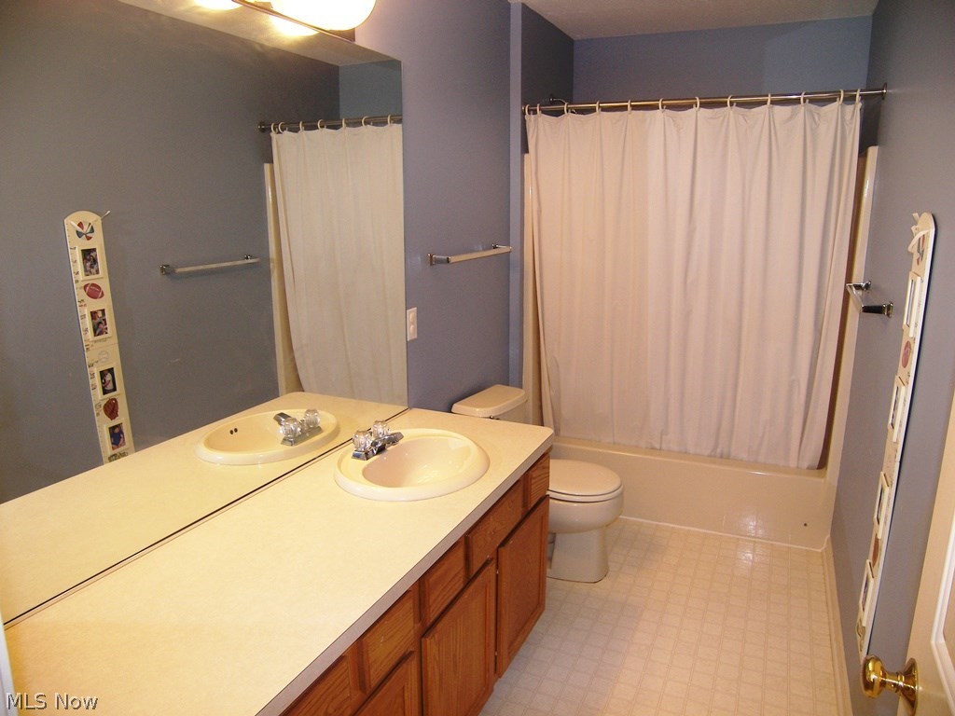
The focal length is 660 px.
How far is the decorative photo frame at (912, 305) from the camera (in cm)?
169.2
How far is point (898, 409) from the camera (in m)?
1.75
